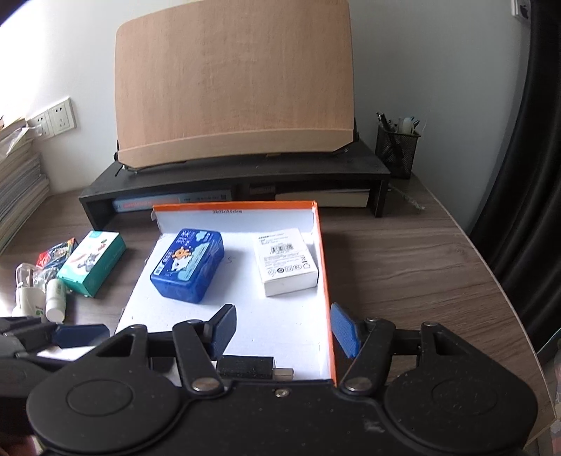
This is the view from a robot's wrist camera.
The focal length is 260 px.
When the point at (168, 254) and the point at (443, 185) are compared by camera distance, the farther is the point at (443, 185).
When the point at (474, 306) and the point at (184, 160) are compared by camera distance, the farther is the point at (184, 160).
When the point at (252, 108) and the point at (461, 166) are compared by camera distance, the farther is the point at (461, 166).
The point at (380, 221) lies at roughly 14.6 inches from the camera.
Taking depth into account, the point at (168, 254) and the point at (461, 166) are 27.1 inches apart.
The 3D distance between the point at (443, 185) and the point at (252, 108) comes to 20.5 inches.
